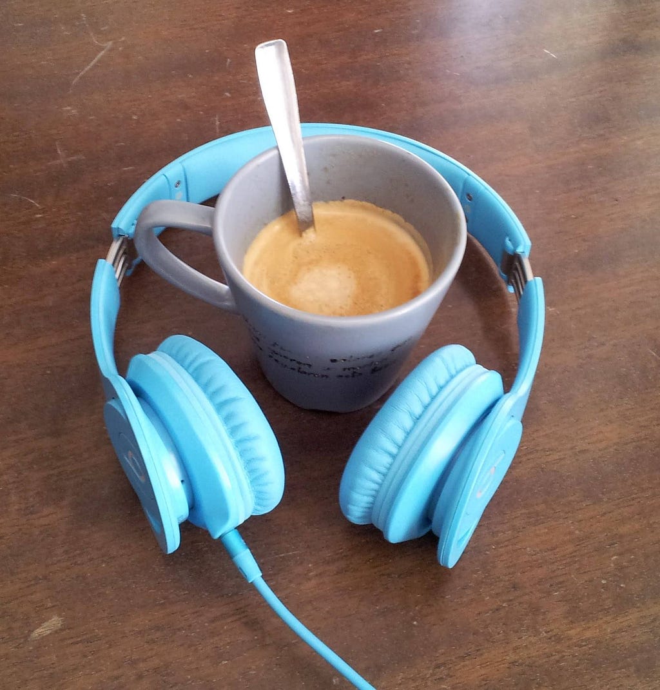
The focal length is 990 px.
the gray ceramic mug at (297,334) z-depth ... 30.8 cm.
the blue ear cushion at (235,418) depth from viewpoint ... 30.9 cm.
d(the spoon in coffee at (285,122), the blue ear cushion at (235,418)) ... 10.2 cm.
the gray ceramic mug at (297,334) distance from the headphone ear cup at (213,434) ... 4.0 cm.
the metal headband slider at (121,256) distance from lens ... 37.0 cm.
